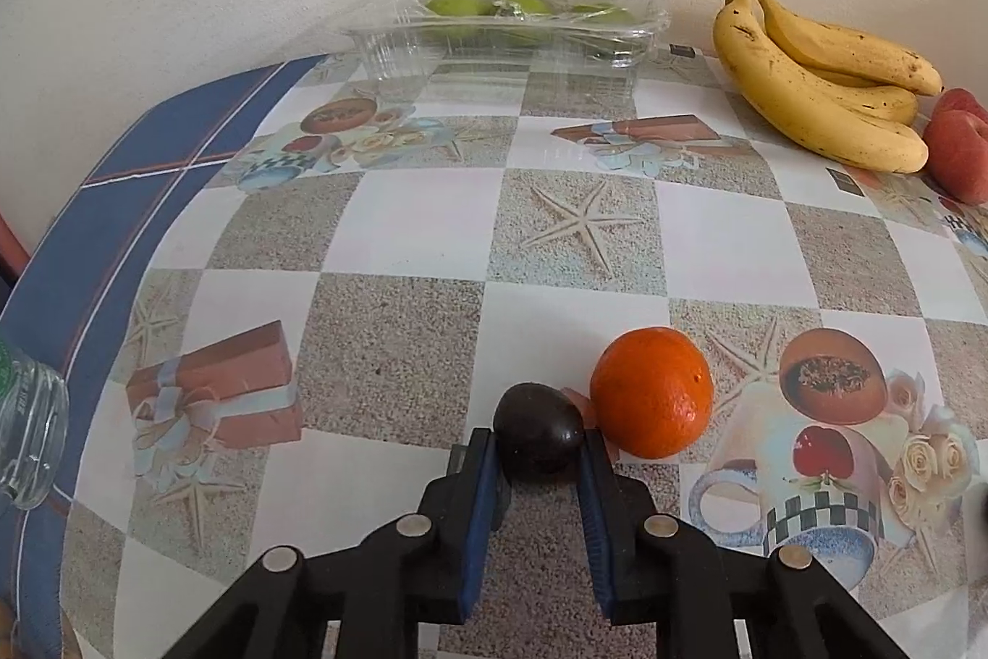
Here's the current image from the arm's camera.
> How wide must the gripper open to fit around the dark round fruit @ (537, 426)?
It measures about 2 centimeters.
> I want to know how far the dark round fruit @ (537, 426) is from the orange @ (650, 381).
roughly 3 centimeters
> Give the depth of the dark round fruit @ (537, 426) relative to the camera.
The camera is 11 centimeters from the dark round fruit @ (537, 426).
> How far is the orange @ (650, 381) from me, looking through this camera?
I'd estimate 11 centimeters.
